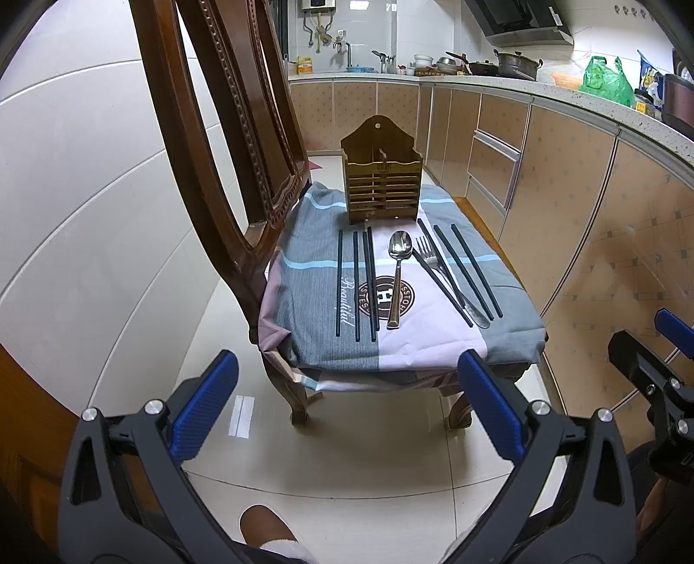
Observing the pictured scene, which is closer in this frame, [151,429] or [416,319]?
[151,429]

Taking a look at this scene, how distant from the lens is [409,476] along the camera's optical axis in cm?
49.5

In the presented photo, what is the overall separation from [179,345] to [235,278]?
0.654 metres

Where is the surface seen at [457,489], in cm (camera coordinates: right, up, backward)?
(26.9, -52.2, -45.1)

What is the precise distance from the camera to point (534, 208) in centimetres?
71.9

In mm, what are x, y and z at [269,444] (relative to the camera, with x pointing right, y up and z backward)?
(-200, -429, -559)

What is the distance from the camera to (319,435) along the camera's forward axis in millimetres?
588

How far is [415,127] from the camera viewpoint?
2099 mm

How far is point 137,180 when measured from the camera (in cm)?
50.0

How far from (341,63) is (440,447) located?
3007 mm

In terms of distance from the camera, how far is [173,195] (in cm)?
67.7

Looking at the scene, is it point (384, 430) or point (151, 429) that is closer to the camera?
point (151, 429)

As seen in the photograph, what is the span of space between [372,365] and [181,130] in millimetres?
309

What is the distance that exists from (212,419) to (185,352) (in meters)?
0.851

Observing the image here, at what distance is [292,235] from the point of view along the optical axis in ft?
1.605

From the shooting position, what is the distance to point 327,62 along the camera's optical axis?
206.6 centimetres

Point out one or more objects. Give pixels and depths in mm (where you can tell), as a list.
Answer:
- cloth-covered chair seat (312, 260): 434 mm
- wooden slatted utensil holder (382, 174): 453 mm
- metal spoon (398, 269): 405 mm
- white tiled wall (87, 195)
- fork (438, 269): 403 mm

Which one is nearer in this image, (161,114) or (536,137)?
(161,114)
